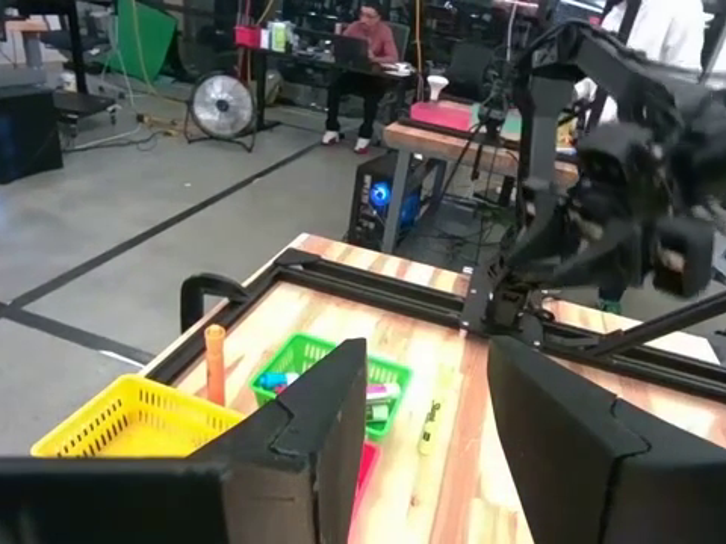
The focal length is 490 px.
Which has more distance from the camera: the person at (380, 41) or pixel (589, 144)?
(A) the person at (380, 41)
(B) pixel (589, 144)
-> (A)
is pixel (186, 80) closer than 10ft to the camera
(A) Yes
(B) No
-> (B)
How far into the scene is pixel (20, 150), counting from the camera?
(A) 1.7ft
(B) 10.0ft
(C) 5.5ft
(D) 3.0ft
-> (B)
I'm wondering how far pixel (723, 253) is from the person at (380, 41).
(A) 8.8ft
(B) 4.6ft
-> (A)
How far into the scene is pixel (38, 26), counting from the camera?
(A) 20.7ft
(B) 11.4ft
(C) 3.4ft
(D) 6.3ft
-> (B)
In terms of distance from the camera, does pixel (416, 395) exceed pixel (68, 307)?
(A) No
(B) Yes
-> (A)
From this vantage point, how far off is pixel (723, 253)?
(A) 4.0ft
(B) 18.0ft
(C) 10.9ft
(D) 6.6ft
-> (D)
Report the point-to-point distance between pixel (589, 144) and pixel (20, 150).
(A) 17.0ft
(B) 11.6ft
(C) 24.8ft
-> (B)
